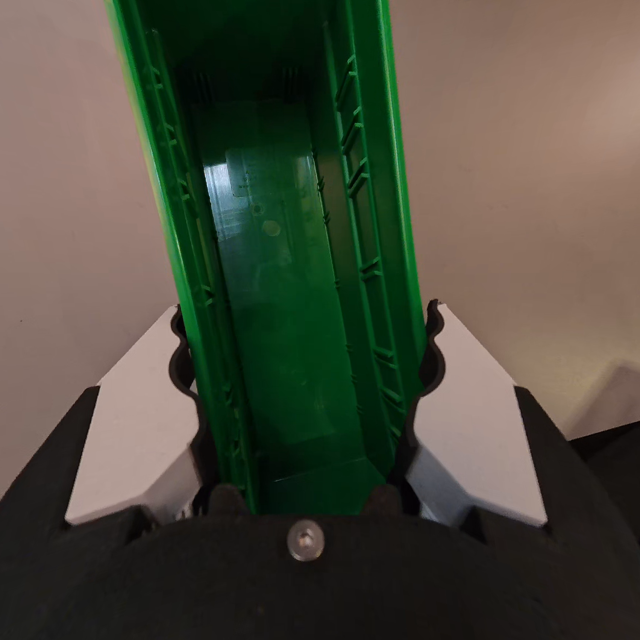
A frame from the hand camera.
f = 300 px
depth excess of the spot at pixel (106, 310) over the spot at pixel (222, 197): 4.4 centimeters
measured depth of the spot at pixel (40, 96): 23.3 centimeters
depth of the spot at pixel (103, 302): 24.5 centimeters
